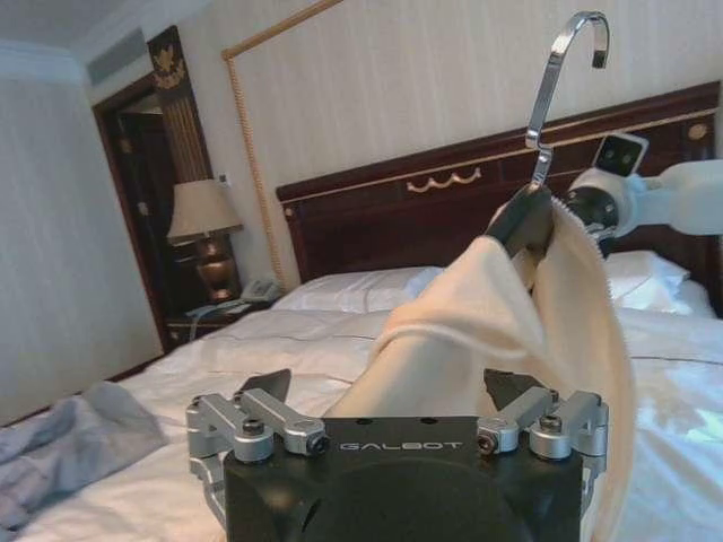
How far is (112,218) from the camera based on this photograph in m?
3.434

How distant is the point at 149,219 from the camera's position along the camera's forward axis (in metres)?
3.520

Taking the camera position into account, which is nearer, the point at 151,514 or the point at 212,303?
the point at 151,514

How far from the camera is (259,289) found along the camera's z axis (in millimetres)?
2506

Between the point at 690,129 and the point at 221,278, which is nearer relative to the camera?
the point at 690,129

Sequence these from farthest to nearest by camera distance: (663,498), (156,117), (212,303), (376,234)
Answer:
(156,117) > (212,303) > (376,234) > (663,498)

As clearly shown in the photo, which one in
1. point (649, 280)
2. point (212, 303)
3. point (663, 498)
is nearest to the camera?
point (663, 498)

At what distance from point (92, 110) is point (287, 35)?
1981 millimetres

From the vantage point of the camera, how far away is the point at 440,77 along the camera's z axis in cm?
190.0

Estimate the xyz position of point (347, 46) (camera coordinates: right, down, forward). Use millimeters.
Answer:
(-79, -1087, 2094)

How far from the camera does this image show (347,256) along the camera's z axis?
2.347 m

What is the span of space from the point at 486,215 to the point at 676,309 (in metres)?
0.827

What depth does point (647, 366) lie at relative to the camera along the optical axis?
2.795 ft

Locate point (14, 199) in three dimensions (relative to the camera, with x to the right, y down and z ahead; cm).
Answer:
(-231.6, -51.4, 292.1)

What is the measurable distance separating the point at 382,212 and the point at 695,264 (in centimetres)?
126.4

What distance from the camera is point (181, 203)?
8.292 ft

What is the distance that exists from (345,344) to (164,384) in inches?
26.25

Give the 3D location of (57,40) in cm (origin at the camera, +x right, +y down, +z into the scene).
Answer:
(-211.4, -163.2, 304.3)

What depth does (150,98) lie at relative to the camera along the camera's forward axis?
311.7cm

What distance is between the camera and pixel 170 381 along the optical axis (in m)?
1.489

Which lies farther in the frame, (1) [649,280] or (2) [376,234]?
(2) [376,234]

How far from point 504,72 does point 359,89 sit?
26.90 inches

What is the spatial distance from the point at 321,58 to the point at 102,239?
227.9 centimetres
